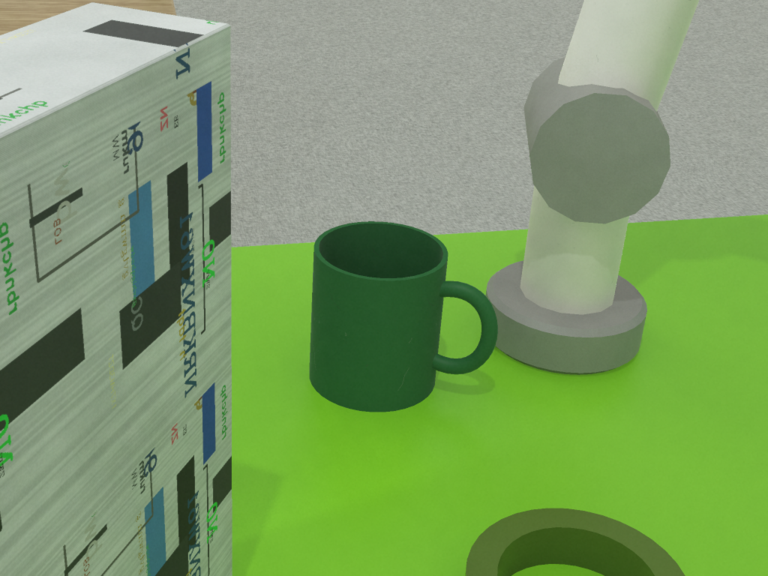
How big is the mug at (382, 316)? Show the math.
Actual size ≈ 11.2 cm
Opposite edges: (311, 314), (497, 321)
Size in the image = √((497 - 311)² + (321 - 314)²) = 186 px
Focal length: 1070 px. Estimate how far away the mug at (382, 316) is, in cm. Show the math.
Depth = focal length · actual size / size in the image = 1070 · 11.2 / 186 = 64.4 cm
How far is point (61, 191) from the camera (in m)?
0.296
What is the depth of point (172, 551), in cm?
42.1
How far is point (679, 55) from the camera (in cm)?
392.9
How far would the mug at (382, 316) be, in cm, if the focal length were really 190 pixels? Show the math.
Depth = focal length · actual size / size in the image = 190 · 11.2 / 186 = 11.4 cm
